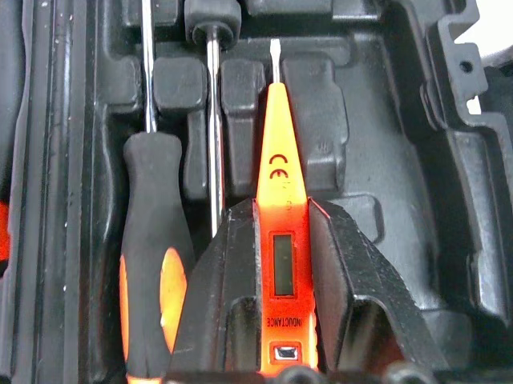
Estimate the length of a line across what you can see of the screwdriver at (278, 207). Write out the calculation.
Physical size ≈ 1.5 cm
Edge pixels: (256, 208), (307, 206)
Size in pixels = sqrt((307 - 256)^2 + (208 - 206)^2) = 51 px
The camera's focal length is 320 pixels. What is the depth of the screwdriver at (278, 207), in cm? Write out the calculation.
Depth = focal length * physical size / size in pixels = 320 * 1.5 / 51 = 9.4 cm
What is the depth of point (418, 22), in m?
0.12
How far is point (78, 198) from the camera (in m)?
0.10
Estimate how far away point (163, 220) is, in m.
0.10
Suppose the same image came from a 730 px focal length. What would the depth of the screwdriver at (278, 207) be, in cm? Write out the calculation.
Depth = focal length * physical size / size in pixels = 730 * 1.5 / 51 = 21.5 cm
